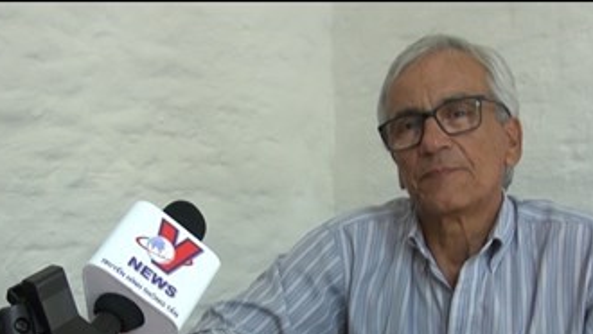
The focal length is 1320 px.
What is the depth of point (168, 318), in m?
0.853
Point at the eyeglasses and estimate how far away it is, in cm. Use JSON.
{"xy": [444, 117], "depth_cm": 151.5}
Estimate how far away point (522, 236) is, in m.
1.479
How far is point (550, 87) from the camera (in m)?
1.875
